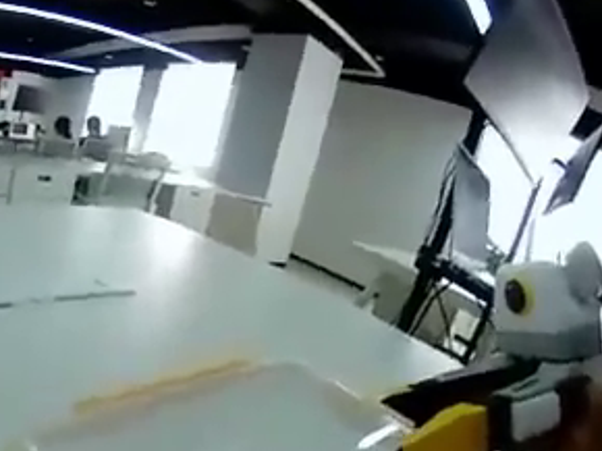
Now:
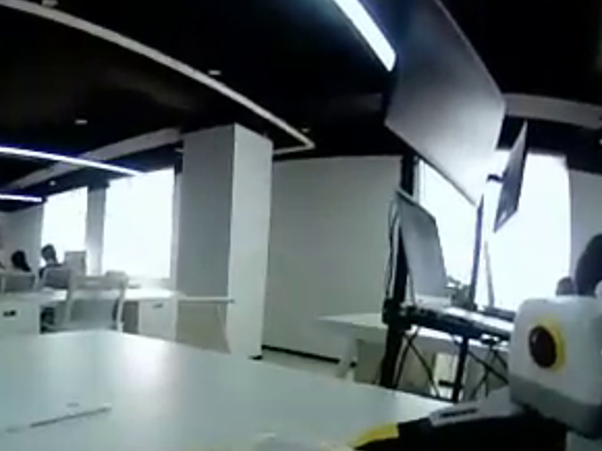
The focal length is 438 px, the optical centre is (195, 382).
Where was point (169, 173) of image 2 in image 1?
[230, 68]
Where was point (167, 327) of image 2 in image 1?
[200, 216]
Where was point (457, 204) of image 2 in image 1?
[516, 177]
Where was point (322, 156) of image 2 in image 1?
[391, 88]
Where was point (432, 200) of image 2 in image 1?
[492, 165]
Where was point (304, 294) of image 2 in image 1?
[342, 214]
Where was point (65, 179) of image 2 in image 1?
[122, 55]
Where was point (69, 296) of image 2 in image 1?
[107, 169]
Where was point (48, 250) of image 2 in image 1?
[93, 122]
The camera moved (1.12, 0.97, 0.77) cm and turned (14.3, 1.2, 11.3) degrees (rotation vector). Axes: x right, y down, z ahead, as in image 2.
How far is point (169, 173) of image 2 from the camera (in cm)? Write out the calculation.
In image 1: (230, 68)
Lens distortion: too large to triangulate
Estimated depth ≈ 539.1 cm
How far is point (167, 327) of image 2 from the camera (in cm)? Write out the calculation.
In image 1: (200, 216)
Lens distortion: too large to triangulate
Estimated depth ≈ 333.6 cm
